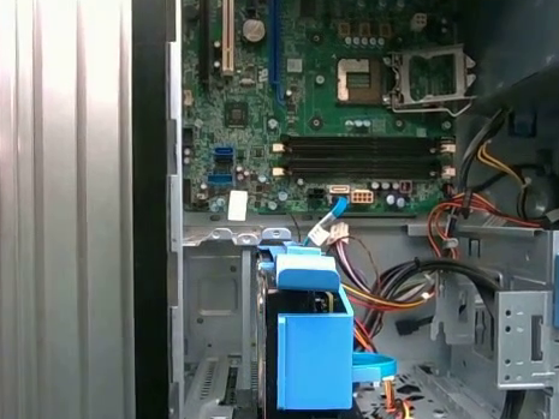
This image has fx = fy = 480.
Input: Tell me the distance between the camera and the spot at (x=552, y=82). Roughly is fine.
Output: 34 centimeters
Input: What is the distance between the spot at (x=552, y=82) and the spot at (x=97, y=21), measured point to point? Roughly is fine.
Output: 38 centimeters
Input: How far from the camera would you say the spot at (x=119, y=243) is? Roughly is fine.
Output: 44 centimeters
